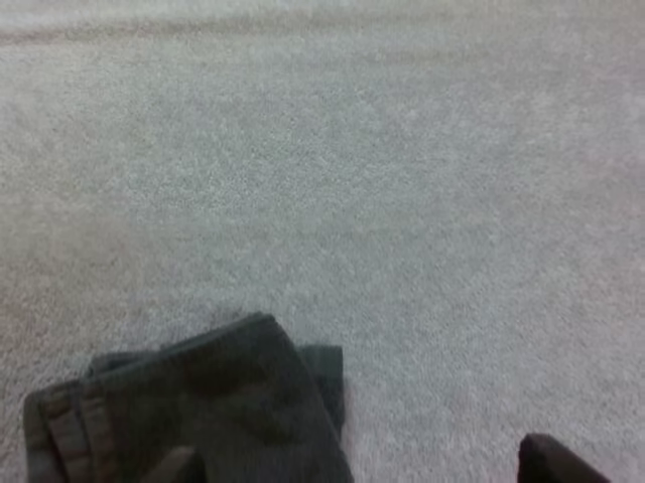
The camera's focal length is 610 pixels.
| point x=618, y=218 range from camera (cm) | 36.4 |
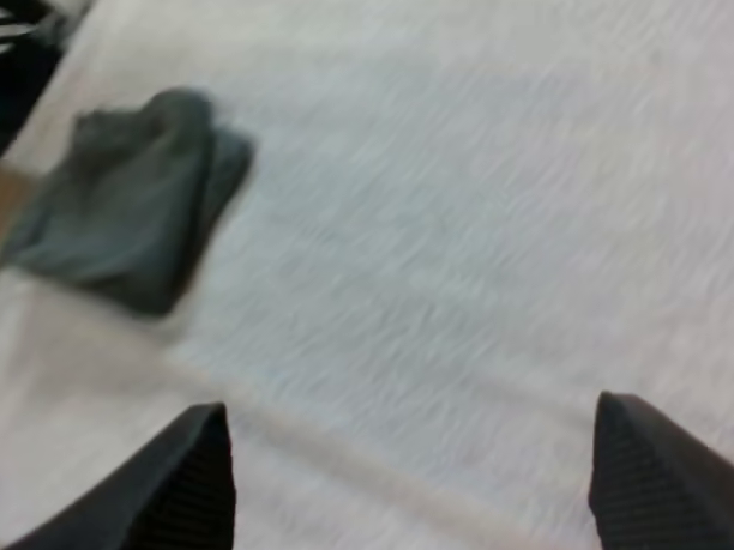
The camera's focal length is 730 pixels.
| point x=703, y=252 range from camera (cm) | 37.0 |
